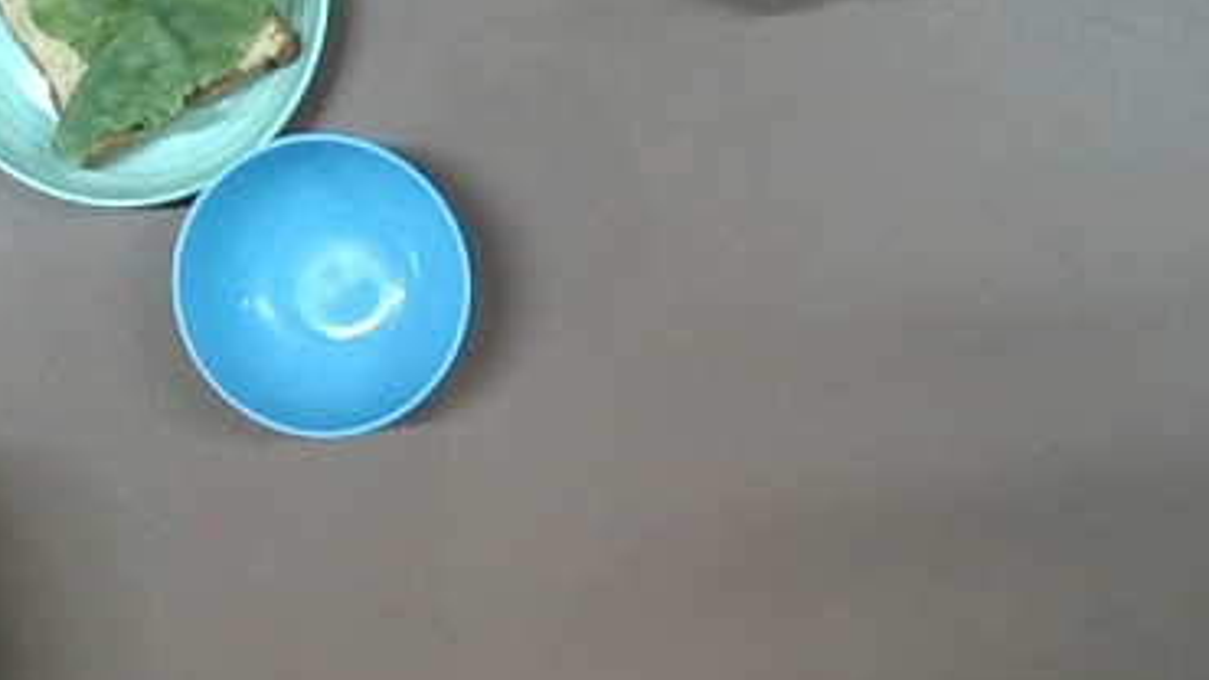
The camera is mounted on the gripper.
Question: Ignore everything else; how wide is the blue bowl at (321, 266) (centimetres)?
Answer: 13 centimetres

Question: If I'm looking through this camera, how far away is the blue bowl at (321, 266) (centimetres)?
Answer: 61 centimetres

